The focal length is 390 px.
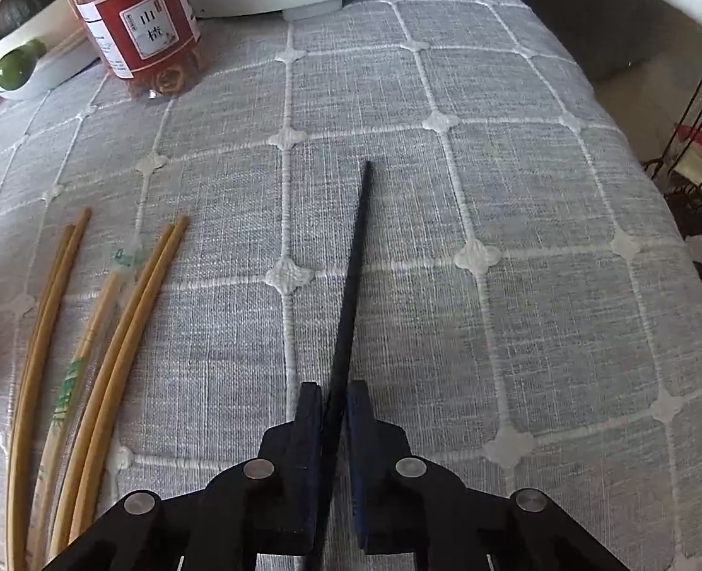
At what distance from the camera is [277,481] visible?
7.6cm

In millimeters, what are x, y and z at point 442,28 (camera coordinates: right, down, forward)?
(59, -161, 201)

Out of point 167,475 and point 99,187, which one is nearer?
point 167,475

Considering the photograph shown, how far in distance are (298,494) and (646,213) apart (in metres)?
0.182

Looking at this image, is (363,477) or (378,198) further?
(378,198)

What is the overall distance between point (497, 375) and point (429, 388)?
0.024 metres

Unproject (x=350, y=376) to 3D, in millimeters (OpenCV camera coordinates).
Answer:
(0, 30, 126)

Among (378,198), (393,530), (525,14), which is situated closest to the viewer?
(393,530)

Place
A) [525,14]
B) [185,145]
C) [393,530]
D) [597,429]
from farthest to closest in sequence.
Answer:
[525,14]
[185,145]
[597,429]
[393,530]

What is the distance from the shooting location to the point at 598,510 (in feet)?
0.320

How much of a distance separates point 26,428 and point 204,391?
0.300ft

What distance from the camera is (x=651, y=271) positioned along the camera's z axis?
0.427 feet

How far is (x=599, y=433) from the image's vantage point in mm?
109

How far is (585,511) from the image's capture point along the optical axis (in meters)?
0.098

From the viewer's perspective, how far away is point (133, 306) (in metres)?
0.137

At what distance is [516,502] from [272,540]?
51 millimetres

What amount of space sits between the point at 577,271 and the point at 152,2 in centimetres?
23.0

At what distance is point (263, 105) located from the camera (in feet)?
0.592

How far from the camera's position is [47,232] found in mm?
161

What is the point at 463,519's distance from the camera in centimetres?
6.3

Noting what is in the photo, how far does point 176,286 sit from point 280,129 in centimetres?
8.7

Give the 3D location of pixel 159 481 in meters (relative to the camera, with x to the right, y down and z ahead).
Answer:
(-0.068, 0.070, 0.114)
